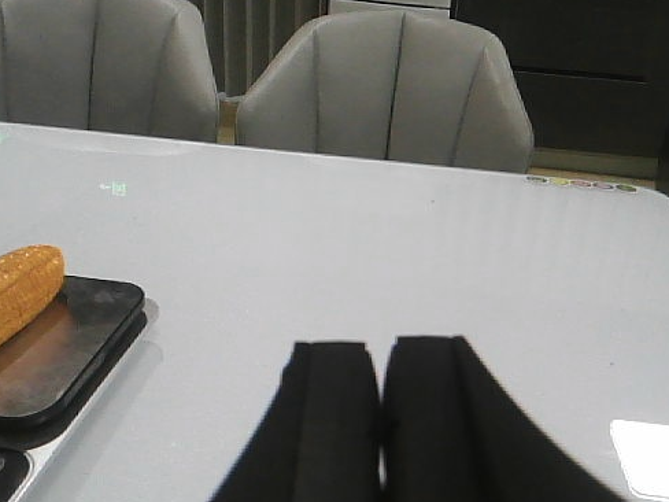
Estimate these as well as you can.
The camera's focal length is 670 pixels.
### Camera distance of the surface at <136, 229>? Report lengths in mm. Digits only.
645

### I need to know if the surface at <522, 390> is closer than 200 mm to the camera. Yes or no?
no

### Work out how far the surface at <206, 81> is from the camera's viewpoint. Report lengths in mm. Digits only.
1086

### what is distance between the surface at <136, 229> and the surface at <650, 347>
Report lengths in mm. Digits only.
455

